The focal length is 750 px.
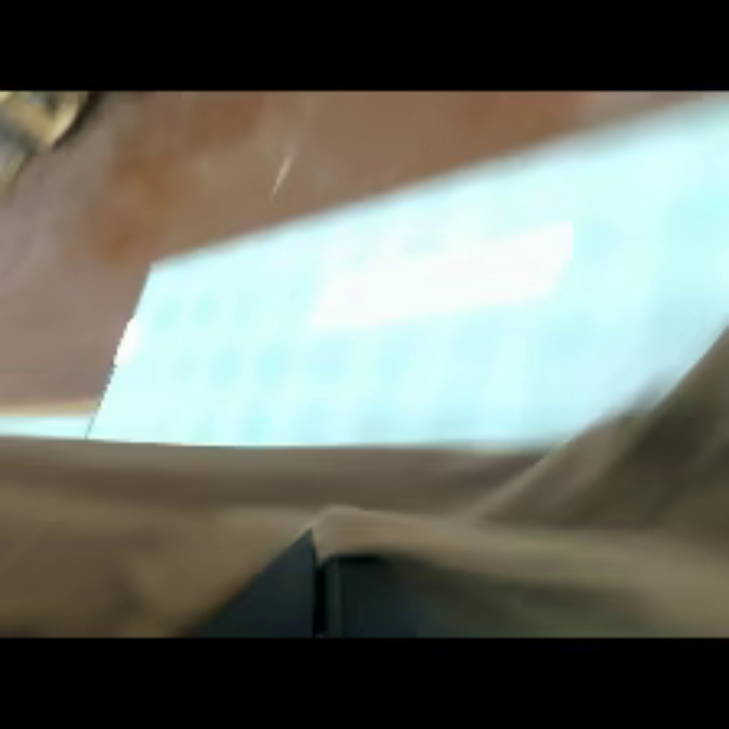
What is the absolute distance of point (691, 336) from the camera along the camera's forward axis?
0.458 metres
